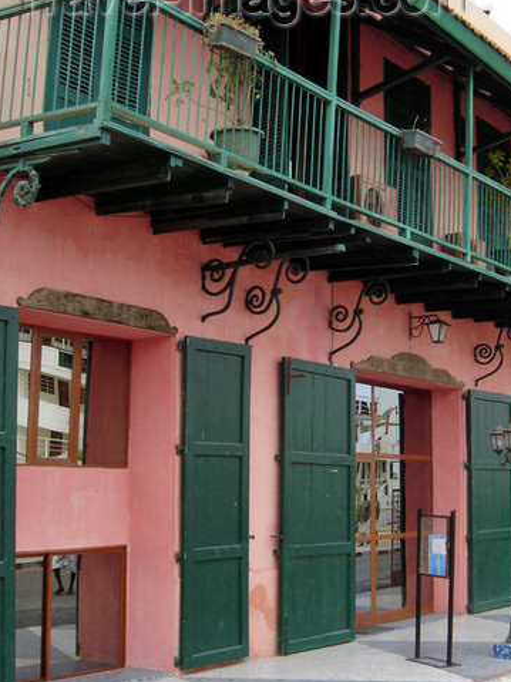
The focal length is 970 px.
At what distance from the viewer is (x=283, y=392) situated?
970 cm

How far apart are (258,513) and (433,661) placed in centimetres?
220

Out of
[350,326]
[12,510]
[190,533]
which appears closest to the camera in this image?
[12,510]

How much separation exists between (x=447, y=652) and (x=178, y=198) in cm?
502

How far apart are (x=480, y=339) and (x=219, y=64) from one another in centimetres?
681

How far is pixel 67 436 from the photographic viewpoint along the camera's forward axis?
837 cm

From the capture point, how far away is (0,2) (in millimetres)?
7511

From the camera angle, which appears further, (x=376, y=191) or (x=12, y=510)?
(x=376, y=191)

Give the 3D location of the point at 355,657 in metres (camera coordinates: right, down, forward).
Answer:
(0.97, 3.08, 9.42)

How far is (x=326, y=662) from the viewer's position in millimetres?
9104

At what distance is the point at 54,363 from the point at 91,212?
1327 millimetres

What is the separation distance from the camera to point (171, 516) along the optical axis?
27.6 feet

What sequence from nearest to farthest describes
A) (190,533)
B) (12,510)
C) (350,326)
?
(12,510), (190,533), (350,326)

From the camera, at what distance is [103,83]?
638 centimetres

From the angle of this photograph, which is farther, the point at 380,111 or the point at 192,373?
the point at 380,111

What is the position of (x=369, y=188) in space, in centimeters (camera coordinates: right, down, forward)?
(114, -153, 968)

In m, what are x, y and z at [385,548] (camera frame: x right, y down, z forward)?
(1.60, 2.57, 11.94)

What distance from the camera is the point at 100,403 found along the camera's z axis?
872cm

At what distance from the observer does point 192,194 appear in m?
7.66

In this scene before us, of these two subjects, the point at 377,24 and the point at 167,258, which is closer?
the point at 167,258

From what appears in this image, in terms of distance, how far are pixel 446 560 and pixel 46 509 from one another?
12.8ft

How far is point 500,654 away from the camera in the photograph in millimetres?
9536

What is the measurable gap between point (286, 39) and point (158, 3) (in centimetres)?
334
